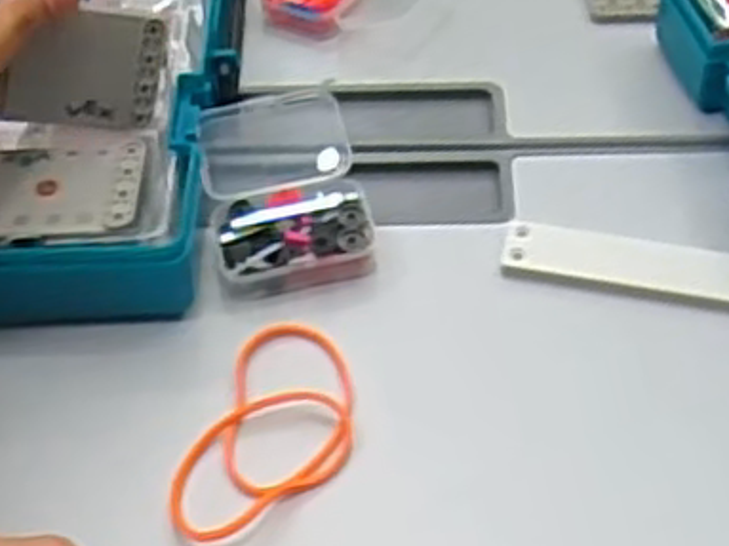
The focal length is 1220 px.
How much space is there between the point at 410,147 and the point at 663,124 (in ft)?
0.378

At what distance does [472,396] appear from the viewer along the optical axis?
1.487 feet

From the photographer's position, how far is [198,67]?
1.753ft

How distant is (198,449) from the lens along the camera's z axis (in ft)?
1.462

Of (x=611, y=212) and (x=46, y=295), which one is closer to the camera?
(x=46, y=295)

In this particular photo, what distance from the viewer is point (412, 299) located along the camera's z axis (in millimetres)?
488

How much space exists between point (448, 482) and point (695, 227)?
165mm

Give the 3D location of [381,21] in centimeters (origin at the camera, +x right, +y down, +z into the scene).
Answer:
(0.9, -12.6, 60.4)

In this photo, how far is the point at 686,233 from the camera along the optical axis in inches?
20.24

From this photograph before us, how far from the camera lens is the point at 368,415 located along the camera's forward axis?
452mm

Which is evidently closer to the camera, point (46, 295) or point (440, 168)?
point (46, 295)

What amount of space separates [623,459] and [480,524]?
5.6 cm

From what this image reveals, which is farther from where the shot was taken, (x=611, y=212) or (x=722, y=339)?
(x=611, y=212)

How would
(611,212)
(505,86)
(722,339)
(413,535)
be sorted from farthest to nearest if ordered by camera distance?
(505,86), (611,212), (722,339), (413,535)

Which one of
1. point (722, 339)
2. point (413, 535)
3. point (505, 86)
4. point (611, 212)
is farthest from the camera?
point (505, 86)

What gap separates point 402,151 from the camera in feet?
1.785

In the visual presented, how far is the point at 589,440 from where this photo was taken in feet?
1.437

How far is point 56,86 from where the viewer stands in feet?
1.607

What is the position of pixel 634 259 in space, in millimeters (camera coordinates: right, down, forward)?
(108, -5, 491)

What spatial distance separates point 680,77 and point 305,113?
0.176 m

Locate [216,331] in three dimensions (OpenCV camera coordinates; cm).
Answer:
(-5.9, 2.3, 48.3)

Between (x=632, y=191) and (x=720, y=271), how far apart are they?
0.057 metres

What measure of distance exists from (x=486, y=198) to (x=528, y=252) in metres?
0.044
